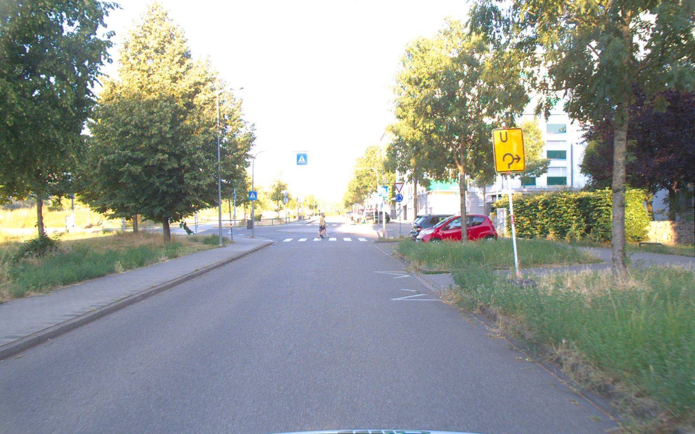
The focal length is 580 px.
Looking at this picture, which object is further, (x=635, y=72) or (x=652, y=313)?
(x=635, y=72)

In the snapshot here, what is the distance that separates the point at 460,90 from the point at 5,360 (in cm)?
1594

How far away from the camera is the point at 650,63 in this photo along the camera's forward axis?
894 cm

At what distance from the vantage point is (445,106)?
806 inches

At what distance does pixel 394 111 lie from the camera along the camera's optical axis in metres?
22.0

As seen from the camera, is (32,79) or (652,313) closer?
(652,313)

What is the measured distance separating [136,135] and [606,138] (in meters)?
20.2

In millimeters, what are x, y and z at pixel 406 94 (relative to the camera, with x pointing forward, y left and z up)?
(20775, -1883, 4031)

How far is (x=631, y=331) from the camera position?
5.59 meters

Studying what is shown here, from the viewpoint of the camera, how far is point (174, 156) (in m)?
27.1

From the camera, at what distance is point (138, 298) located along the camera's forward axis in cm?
1104

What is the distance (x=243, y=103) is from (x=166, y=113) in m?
4.69

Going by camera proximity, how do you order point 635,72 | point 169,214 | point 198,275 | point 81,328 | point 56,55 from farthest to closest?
point 169,214, point 198,275, point 635,72, point 56,55, point 81,328

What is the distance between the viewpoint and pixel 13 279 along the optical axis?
11386 mm

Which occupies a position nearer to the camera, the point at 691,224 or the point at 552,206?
the point at 691,224

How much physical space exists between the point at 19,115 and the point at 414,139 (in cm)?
1416

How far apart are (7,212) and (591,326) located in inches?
3197

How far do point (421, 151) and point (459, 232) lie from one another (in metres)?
3.59

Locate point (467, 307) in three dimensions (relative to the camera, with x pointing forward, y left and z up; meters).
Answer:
(9.67, -1.90, -1.48)

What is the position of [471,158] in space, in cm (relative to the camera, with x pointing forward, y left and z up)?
(2281, -463, 203)

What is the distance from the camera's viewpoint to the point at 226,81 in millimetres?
30010

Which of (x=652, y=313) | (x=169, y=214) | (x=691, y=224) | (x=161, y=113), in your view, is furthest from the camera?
(x=169, y=214)

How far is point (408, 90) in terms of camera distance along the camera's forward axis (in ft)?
67.6
